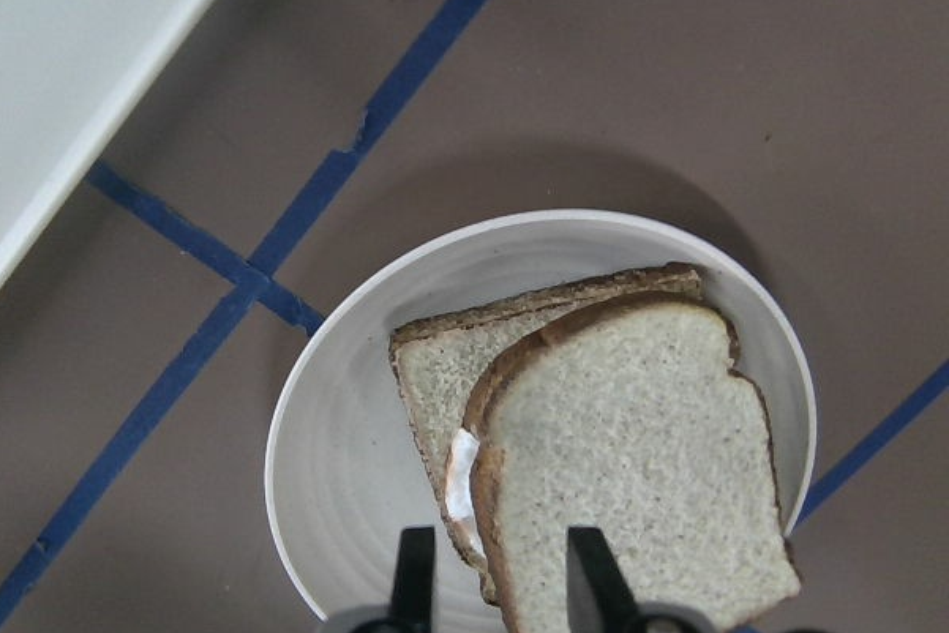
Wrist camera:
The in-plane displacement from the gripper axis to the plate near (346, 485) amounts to 0.050 m left and 0.022 m down.
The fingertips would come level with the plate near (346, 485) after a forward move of 0.115 m.
